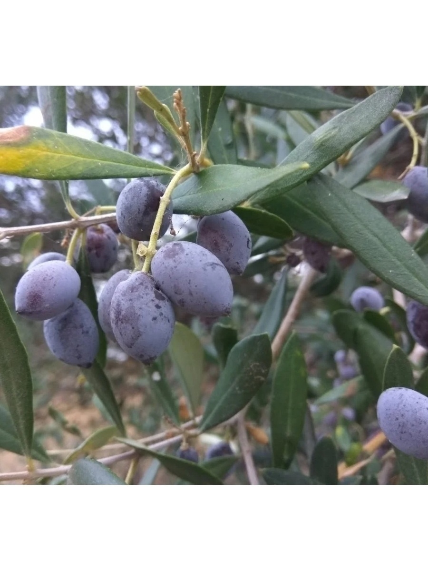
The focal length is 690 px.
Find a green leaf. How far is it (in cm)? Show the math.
Location: (334, 140)
Endpoints: (252, 201), (400, 87)
Size in the image = √((400 - 252)² + (201 - 87)²) = 187 px
Actual size ≈ 4.8 cm
Depth = focal length × actual size / size in the image = 690 × 4.8 / 187 = 17.7 cm
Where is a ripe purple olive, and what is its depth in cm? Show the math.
Location: (141, 317)
Endpoints: (133, 274), (149, 363)
Size in the image = √((149 - 133)² + (363 - 274)²) = 90 px
Actual size ≈ 2.1 cm
Depth = focal length × actual size / size in the image = 690 × 2.1 / 90 = 16.1 cm
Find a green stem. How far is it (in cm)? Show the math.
Location: (160, 214)
Endpoints: (141, 270), (188, 163)
Size in the image = √((188 - 141)² + (270 - 163)²) = 117 px
Actual size ≈ 2.8 cm
Depth = focal length × actual size / size in the image = 690 × 2.8 / 117 = 16.5 cm
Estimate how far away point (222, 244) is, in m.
0.175
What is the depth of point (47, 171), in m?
0.164
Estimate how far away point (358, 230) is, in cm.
19.1
